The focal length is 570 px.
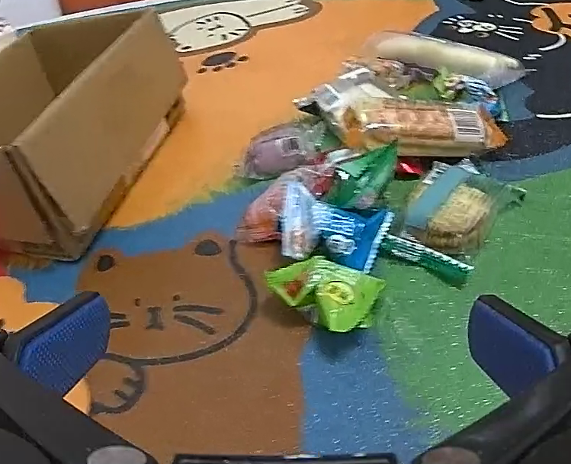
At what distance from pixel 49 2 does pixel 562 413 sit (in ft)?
4.649

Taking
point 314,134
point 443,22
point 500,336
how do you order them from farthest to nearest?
point 443,22, point 314,134, point 500,336

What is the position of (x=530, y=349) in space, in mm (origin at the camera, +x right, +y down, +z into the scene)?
(46, 23, 99)

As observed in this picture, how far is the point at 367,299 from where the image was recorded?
0.900 feet

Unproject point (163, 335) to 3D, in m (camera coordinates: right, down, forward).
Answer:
(-0.068, 0.059, 0.314)

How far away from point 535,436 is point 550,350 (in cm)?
3.4

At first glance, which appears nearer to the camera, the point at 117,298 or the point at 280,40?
the point at 117,298

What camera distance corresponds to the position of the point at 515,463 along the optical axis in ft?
0.200

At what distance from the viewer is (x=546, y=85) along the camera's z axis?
40.8cm

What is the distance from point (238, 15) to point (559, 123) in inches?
17.22

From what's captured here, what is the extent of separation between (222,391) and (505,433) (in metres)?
0.228

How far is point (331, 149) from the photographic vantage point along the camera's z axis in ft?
1.295

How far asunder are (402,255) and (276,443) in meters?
0.123

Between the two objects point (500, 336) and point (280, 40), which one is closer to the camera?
point (500, 336)

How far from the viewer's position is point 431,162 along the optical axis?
0.358m

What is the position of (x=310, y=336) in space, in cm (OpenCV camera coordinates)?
(1.3, 5.4, 29.2)

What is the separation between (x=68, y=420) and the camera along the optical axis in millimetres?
67

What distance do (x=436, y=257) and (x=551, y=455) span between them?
24.6 cm

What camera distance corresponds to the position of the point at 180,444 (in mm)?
259

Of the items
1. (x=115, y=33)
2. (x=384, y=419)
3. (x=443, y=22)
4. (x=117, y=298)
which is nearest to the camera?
(x=384, y=419)

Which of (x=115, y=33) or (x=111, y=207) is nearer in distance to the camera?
(x=111, y=207)

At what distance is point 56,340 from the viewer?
0.348 ft

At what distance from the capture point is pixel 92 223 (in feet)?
1.267
